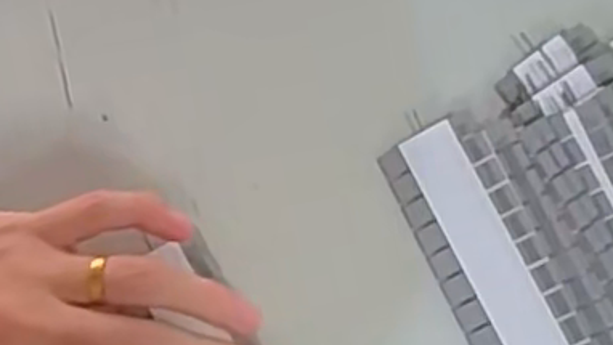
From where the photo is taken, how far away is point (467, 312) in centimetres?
35.0

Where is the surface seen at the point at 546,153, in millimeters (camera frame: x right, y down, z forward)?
(87, -7, 348)

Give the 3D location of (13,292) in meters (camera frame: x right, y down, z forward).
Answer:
(-0.097, 0.040, 0.325)

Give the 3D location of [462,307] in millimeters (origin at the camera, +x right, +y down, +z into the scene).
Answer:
(57, 49, 350)

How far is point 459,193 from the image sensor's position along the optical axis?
353mm

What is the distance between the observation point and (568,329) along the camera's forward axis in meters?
0.340

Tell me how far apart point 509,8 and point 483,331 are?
0.411ft

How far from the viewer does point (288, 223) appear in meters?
0.370

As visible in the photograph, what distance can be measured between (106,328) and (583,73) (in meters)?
0.192

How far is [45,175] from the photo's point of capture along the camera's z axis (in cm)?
37.5

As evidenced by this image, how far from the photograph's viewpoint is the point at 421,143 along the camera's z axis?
14.12 inches

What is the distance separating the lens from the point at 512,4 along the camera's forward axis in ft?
1.240

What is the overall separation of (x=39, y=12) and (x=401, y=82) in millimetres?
145

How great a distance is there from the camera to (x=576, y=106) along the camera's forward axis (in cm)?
34.6

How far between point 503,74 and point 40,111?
179mm

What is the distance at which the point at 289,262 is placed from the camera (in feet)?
1.200
